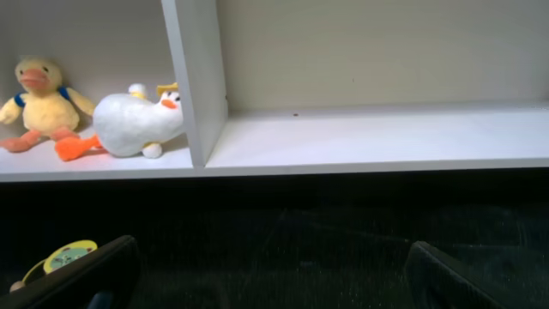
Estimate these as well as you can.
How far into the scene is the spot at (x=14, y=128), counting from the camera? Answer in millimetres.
It's 392 millimetres away.
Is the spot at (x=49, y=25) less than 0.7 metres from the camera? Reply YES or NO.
YES
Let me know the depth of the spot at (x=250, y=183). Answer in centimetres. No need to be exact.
46 centimetres or so.
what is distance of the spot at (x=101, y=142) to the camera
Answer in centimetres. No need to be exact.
That's 34 centimetres.
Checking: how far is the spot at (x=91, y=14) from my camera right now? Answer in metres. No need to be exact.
0.38 metres from the camera.
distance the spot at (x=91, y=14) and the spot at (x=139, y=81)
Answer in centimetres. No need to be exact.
I get 10 centimetres.
